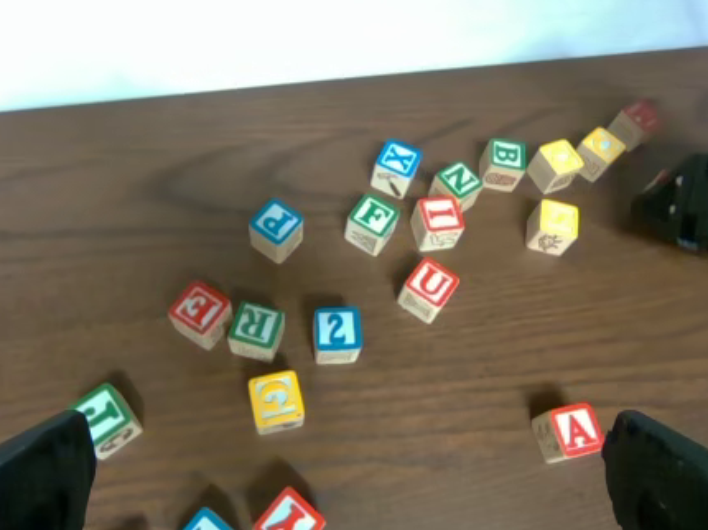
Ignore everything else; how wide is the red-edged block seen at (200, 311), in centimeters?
3.6 cm
